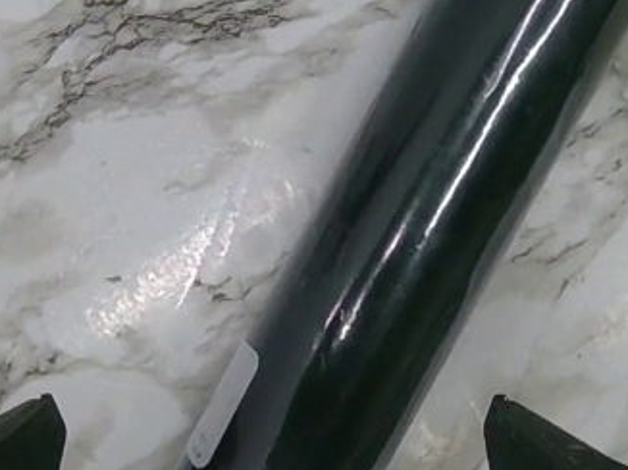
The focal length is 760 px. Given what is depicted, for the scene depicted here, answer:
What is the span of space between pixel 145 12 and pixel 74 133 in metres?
0.054

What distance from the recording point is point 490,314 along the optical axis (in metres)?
0.295

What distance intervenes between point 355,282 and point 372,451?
58mm

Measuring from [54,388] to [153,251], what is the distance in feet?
0.224

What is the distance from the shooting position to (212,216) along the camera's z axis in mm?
297

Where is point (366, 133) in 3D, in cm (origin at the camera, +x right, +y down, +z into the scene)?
(1.7, -3.2, 25.0)

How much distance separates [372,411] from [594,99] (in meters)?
0.151

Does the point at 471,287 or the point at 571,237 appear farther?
the point at 571,237

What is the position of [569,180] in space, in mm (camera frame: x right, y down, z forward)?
(98, -21, 296)

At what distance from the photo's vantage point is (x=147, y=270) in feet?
0.975

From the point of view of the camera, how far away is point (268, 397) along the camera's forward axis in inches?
9.28

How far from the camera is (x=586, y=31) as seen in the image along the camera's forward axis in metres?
0.239

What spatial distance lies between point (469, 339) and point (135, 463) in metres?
0.142

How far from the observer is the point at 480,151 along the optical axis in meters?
0.236

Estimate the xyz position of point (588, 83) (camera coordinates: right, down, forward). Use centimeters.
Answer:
(8.8, -4.8, 24.9)

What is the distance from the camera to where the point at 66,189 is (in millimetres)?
299

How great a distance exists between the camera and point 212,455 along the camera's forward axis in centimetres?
23.9

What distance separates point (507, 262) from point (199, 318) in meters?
0.123

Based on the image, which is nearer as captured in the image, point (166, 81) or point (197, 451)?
point (197, 451)

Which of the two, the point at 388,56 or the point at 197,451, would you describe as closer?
the point at 197,451

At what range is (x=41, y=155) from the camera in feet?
0.982
